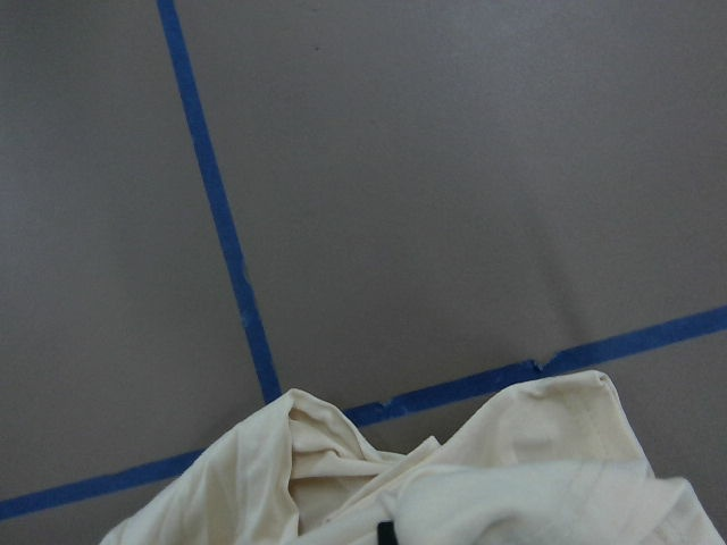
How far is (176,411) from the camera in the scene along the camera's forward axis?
266 millimetres

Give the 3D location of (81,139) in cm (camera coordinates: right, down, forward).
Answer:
(-15.7, -7.3, 29.1)

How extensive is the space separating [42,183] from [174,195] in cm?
8.1

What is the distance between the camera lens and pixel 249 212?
0.270m

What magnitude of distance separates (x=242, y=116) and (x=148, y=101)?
0.183ft

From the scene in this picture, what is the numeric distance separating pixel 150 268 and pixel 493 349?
0.179 m

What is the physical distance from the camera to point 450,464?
0.711 ft

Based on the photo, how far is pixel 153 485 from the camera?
0.864 feet

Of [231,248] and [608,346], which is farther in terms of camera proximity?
[231,248]

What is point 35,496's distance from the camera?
274 millimetres

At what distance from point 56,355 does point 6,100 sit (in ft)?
0.497

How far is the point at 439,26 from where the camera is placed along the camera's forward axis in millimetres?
261

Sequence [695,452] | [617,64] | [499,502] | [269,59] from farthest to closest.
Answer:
[269,59]
[617,64]
[695,452]
[499,502]

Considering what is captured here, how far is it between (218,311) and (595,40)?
225 mm

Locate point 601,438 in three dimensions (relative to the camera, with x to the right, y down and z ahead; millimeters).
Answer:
(98, 70, 218)

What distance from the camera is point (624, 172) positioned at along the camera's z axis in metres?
0.239

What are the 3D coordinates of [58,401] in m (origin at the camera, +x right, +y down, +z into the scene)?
(-0.163, 0.069, 0.278)

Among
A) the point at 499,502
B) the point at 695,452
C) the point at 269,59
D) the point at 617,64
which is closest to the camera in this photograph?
the point at 499,502

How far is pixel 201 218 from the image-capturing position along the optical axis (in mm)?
274

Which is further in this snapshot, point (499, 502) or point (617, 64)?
point (617, 64)

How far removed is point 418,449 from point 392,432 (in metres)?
0.018

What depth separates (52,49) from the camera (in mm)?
299

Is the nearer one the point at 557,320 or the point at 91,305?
the point at 557,320
